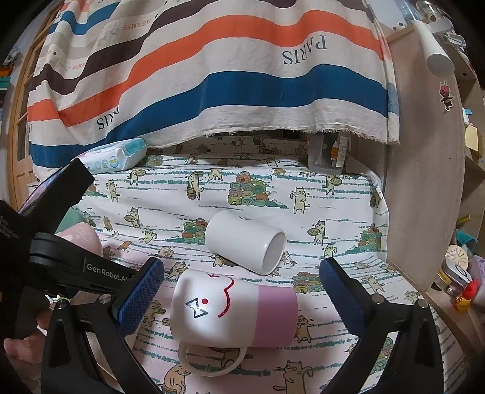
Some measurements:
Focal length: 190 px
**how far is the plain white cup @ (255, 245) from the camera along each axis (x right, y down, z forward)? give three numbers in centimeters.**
(1.8, 5.9, 26.3)

